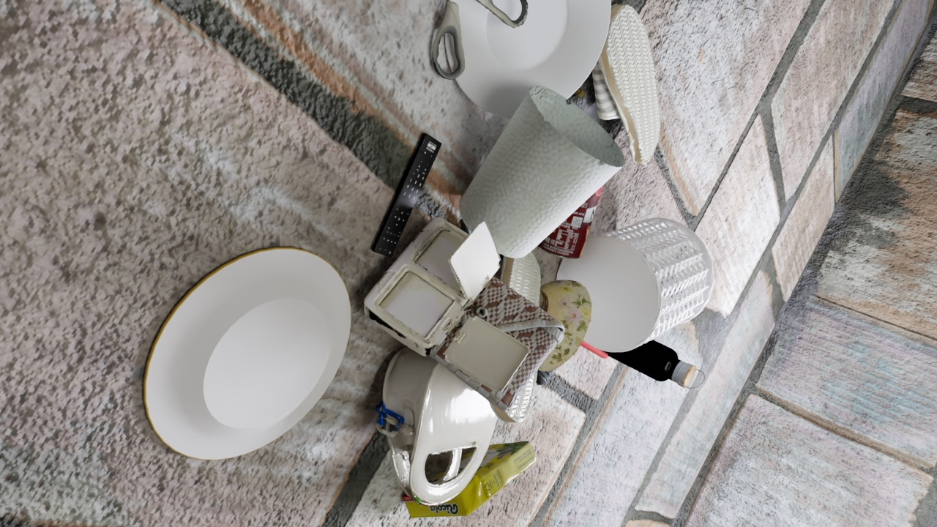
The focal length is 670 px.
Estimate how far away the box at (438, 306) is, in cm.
71.7
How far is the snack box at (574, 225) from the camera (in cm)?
96.4
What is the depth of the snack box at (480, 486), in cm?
99.6
